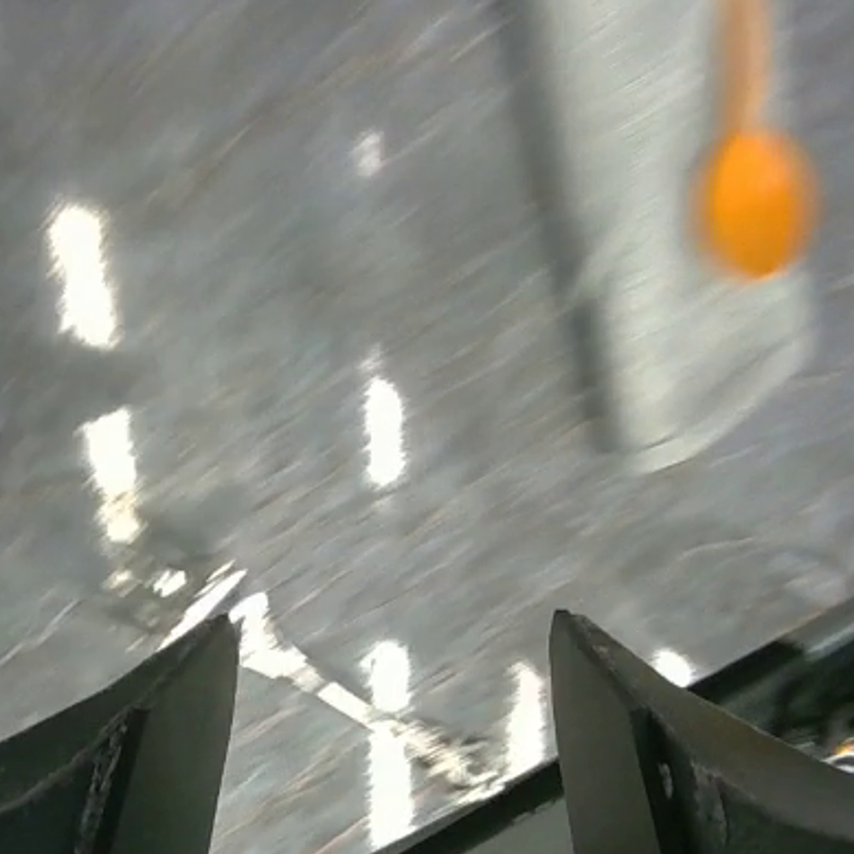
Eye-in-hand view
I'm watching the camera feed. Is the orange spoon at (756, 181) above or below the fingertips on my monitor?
above
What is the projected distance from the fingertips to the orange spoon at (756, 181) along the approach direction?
approx. 16.9 centimeters
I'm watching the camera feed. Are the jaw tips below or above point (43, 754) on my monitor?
above
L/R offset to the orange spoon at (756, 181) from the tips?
11.1 centimeters to the right
